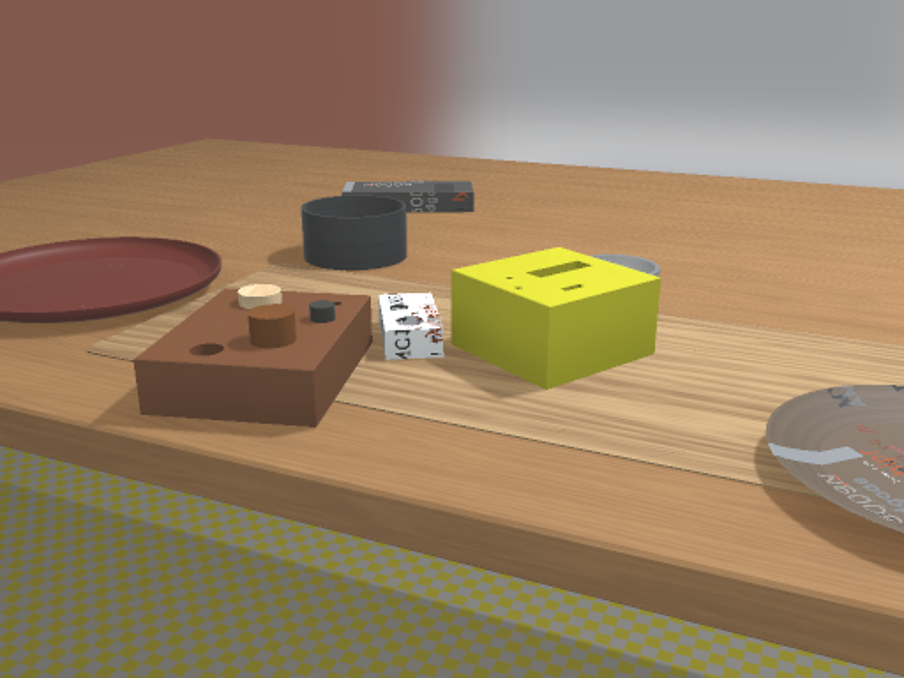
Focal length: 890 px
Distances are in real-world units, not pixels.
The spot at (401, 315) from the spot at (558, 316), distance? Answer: 0.12 m
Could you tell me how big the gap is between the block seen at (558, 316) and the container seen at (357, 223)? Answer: 0.18 m
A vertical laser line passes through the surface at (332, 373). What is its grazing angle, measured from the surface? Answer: 0 degrees
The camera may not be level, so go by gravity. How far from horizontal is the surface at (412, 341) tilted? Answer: 90 degrees
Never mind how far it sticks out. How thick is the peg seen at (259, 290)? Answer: 0.03 m
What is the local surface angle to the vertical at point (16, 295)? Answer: 90 degrees
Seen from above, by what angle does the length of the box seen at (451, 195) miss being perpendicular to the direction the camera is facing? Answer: 2 degrees
